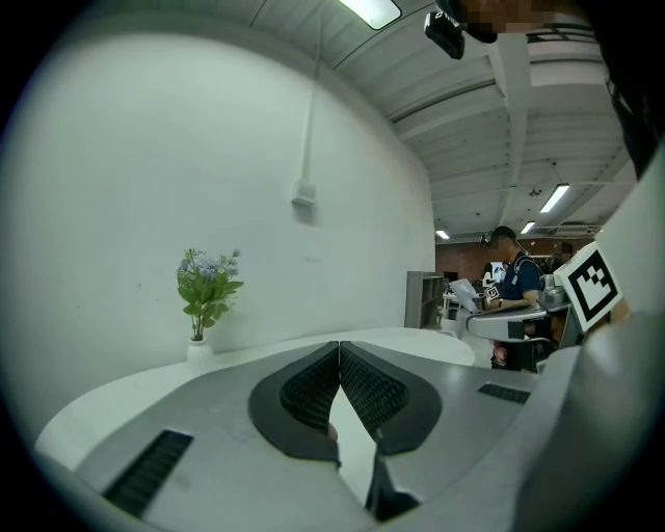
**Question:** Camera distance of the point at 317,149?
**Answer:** 62 cm

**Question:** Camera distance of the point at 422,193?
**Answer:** 148 cm

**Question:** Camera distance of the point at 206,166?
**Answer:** 35 cm

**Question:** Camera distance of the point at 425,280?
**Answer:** 117 cm

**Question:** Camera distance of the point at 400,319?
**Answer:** 112 cm

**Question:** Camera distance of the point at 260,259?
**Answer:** 49 cm

